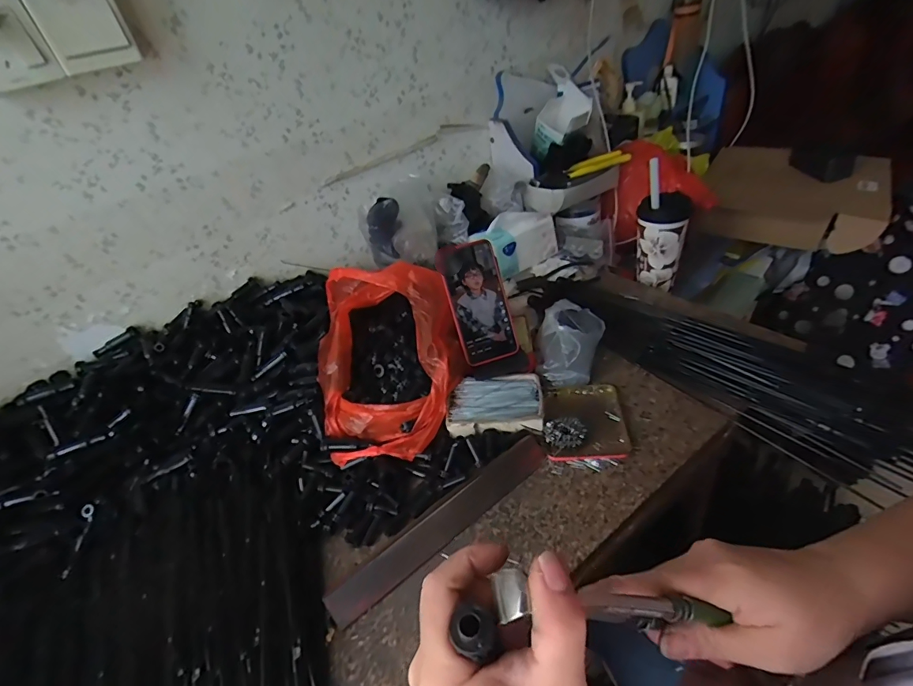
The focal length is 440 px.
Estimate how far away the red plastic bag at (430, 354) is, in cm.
60.3
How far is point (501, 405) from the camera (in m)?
0.583
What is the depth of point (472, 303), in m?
0.603
